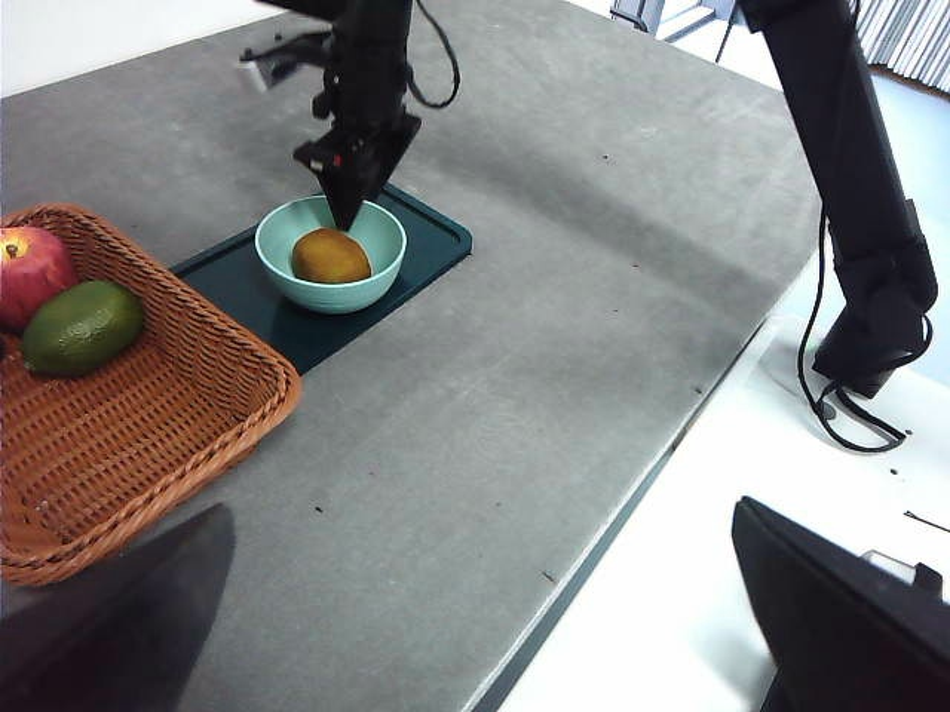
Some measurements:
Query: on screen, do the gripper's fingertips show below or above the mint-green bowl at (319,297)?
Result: Below.
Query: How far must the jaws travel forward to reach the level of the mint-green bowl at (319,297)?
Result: About 415 mm.
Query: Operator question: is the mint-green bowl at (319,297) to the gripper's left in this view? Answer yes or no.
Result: Yes
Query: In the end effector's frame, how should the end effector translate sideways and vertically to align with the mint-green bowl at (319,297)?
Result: Left 134 mm / down 73 mm.
